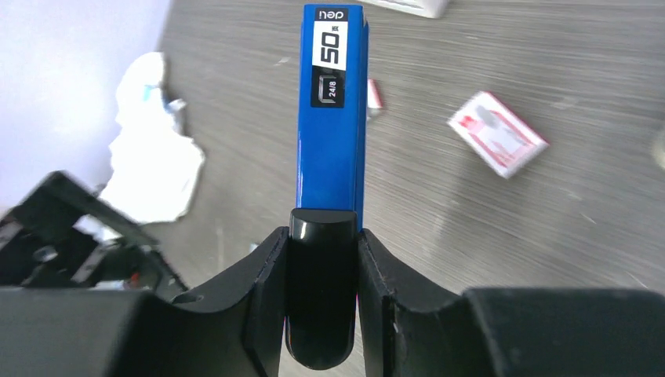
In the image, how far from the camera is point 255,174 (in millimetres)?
475

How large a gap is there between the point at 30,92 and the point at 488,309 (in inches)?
36.46

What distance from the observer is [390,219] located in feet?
1.104

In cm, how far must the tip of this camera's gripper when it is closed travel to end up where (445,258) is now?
18.7

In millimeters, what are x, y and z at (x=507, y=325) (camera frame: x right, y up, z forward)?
(17, -13, 32)

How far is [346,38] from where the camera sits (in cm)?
13.3

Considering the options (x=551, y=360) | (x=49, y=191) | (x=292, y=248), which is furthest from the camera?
(x=49, y=191)

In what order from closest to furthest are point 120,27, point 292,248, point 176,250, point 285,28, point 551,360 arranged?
point 551,360 < point 292,248 < point 285,28 < point 176,250 < point 120,27

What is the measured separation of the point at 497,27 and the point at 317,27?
0.239 m

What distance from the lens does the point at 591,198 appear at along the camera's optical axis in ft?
0.788

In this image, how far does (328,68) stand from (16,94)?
83.8 centimetres

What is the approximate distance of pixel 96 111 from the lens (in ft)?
2.554

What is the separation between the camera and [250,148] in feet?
1.606

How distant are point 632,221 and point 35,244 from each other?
1.667 ft

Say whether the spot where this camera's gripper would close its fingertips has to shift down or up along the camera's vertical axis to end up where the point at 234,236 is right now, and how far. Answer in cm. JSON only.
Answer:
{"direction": "down", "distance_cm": 4.5}

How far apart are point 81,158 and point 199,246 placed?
19.10 inches

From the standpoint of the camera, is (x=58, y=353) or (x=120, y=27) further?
(x=120, y=27)

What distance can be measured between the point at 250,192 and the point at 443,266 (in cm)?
28.3

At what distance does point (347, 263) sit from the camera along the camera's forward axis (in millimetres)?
125

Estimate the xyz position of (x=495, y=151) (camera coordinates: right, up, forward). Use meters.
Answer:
(0.135, 0.034, 0.273)

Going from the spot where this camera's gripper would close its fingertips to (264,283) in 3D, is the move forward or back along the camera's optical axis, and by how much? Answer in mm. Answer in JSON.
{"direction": "back", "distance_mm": 62}

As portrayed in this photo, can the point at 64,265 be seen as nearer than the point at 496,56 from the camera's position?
No

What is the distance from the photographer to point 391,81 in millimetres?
357

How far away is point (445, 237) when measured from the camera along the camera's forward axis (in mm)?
301

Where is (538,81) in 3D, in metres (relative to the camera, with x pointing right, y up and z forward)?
(0.169, 0.090, 0.271)

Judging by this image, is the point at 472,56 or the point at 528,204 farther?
the point at 472,56

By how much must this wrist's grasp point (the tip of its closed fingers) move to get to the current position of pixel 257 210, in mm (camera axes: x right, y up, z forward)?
(-93, -6, 313)
